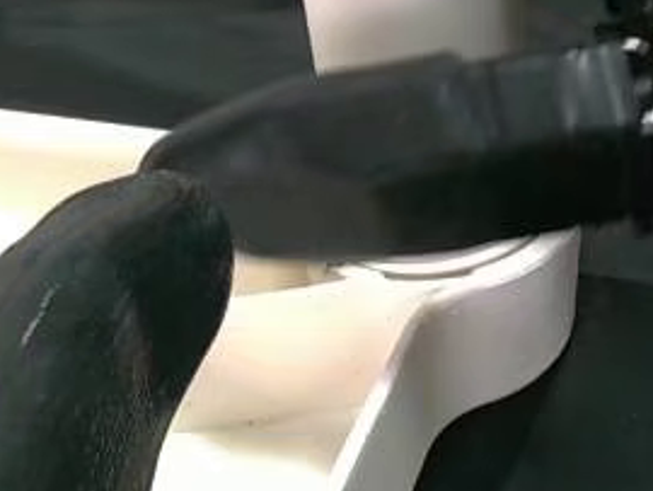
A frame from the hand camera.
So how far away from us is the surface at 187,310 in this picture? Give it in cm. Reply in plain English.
Looking through the camera, the surface at 187,310 is about 9.4 cm away.
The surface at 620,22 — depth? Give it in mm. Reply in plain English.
In this image, the depth of the surface at 620,22 is roughly 129 mm.
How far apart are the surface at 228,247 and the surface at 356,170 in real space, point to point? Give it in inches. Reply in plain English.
The Euclidean distance from the surface at 228,247 to the surface at 356,170 measures 1.0 in.
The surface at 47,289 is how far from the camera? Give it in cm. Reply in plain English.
The camera is separated from the surface at 47,289 by 7.2 cm.
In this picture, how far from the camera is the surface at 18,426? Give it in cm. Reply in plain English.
The range from the camera to the surface at 18,426 is 6.3 cm.
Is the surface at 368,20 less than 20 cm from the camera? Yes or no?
yes
